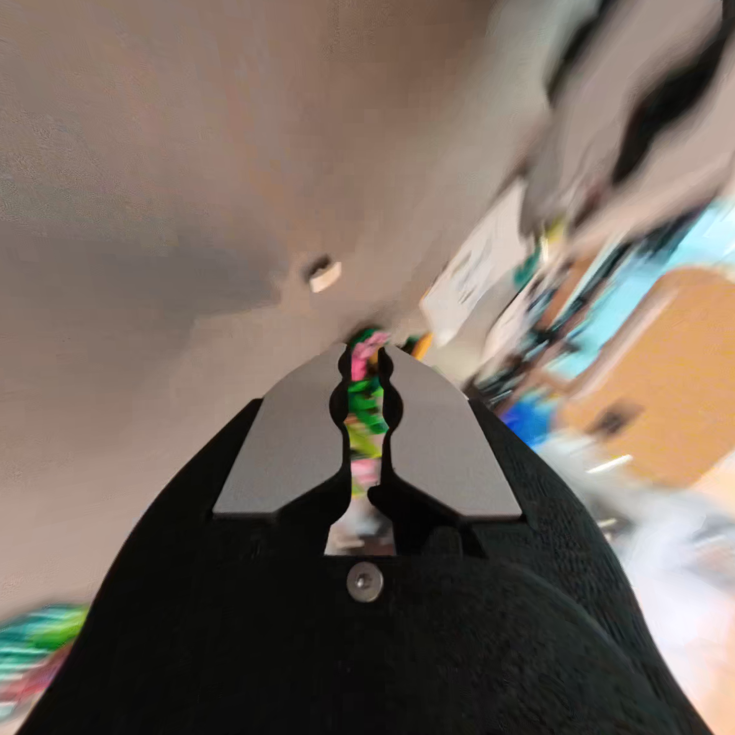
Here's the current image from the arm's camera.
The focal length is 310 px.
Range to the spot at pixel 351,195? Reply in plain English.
The spot at pixel 351,195 sits about 5.2 inches away.
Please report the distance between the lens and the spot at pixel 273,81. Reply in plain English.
Roughly 3.5 inches.
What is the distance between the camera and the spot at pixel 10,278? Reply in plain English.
It's roughly 2.9 inches from the lens.
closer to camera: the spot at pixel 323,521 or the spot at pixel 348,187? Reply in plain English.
The spot at pixel 323,521 sits closer.
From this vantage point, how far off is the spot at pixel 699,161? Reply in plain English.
Approximately 4.1 inches.
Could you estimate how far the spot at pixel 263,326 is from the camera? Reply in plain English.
Approximately 5.5 inches.
